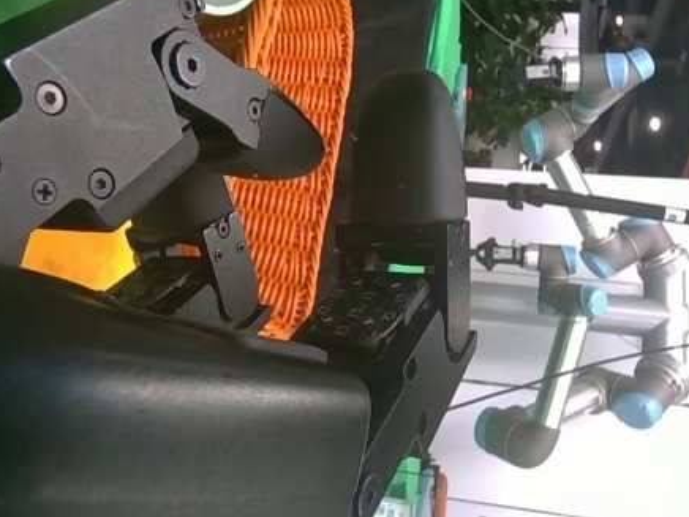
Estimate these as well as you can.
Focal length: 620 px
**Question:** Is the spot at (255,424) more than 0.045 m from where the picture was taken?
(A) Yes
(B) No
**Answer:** A

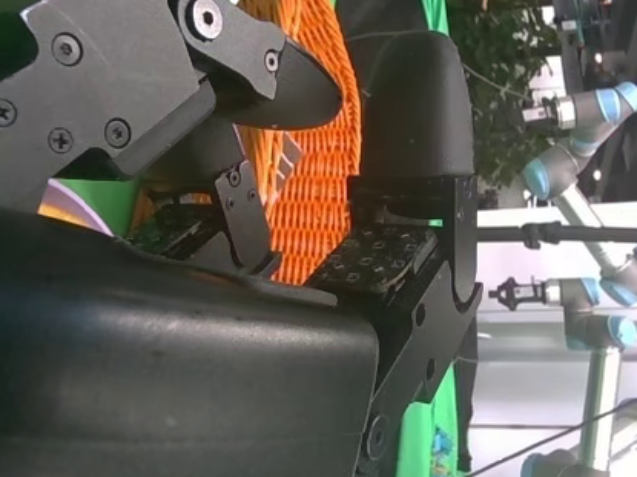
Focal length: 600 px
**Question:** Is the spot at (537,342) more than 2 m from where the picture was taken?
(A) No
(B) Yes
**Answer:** A

